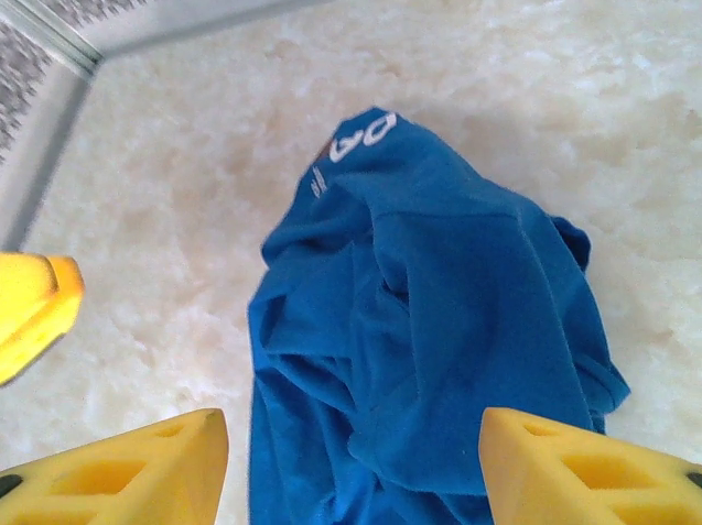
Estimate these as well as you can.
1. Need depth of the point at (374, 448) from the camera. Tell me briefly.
From where the picture was taken, the point at (374, 448) is about 175 mm away.
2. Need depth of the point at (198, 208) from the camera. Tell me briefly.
From where the picture was taken, the point at (198, 208) is about 457 mm away.
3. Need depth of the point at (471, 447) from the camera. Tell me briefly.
From where the picture was taken, the point at (471, 447) is about 158 mm away.
